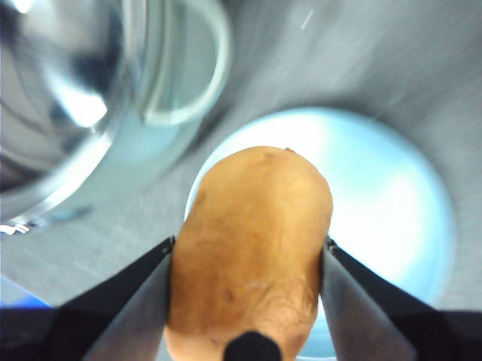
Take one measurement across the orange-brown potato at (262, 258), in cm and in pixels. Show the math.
Actual size ≈ 4.9 cm
Opposite edges: (174, 246), (318, 267)
Apparent size = √((318 - 174)² + (267 - 246)²) = 146 px
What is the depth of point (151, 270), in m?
0.100
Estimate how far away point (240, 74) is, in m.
0.278
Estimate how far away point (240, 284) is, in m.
0.101
